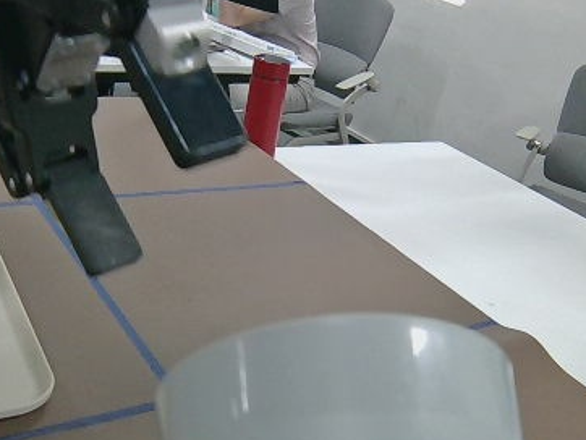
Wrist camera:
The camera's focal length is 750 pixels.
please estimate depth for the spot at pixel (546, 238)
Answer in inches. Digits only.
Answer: 54.8
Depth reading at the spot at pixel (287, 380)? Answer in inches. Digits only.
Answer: 4.4
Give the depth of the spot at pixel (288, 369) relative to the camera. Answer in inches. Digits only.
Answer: 4.5
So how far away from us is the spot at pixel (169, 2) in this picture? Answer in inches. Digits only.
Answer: 11.0
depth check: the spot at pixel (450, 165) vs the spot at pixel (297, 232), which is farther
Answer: spot at pixel (450, 165)
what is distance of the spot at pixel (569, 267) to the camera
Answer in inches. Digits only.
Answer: 50.8
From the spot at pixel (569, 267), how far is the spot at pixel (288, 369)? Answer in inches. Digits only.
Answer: 50.0
